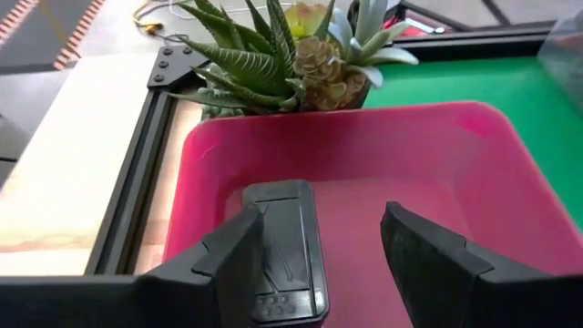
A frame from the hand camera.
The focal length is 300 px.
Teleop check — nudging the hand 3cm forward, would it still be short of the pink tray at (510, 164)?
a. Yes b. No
a
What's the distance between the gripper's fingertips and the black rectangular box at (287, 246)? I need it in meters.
0.020m.
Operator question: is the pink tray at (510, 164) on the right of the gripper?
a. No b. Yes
b
